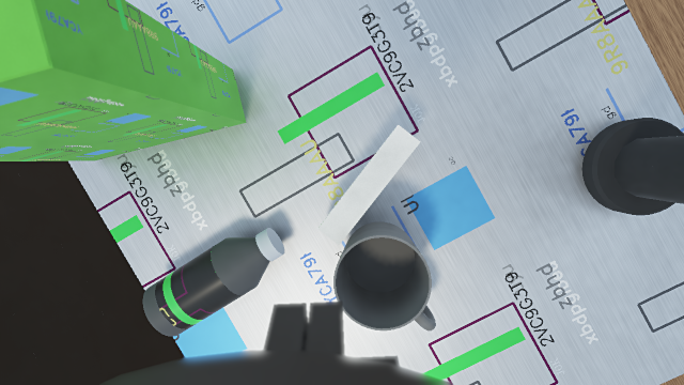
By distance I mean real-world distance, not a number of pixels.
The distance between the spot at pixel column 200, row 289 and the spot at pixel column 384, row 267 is 7.0 inches.
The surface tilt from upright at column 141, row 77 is 0 degrees.
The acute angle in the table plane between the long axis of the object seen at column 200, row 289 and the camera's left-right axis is 32 degrees.
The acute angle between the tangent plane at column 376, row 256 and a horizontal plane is 0 degrees.
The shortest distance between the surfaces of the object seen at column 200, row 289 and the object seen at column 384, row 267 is 2.2 inches.
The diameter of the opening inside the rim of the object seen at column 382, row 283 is 3.0 inches.
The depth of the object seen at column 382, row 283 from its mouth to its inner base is 3.1 inches.
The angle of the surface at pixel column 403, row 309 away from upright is 2 degrees.
